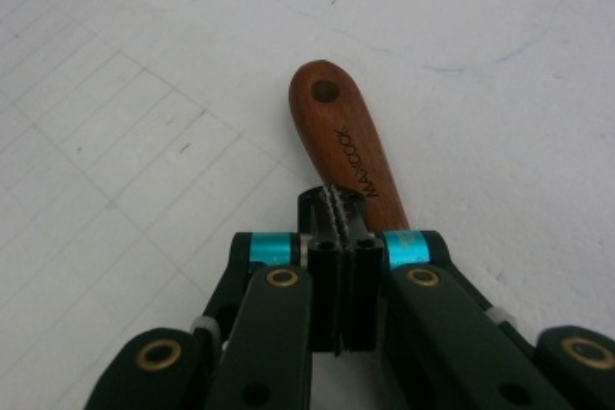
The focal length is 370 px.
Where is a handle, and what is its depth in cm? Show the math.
Location: (332, 117)
Endpoints: (314, 163), (377, 138)
Size in the image = sqrt((377 - 314)**2 + (163 - 138)**2) = 68 px
Real size ~ 2.1 cm
Distance = focal length * real size / size in the image = 370 * 2.1 / 68 = 11.4 cm
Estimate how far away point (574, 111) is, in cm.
11.7
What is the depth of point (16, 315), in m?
0.118
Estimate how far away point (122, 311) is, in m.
0.113
